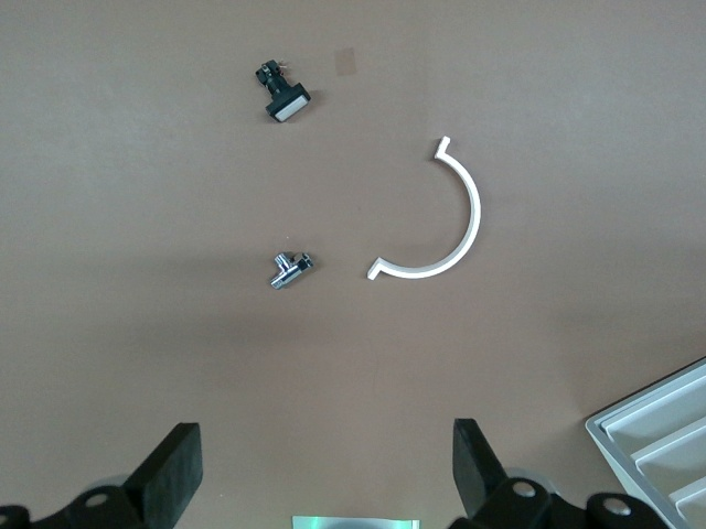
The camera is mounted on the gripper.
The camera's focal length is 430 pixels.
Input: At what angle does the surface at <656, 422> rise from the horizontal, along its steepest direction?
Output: around 5 degrees
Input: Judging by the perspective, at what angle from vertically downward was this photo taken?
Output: around 12 degrees
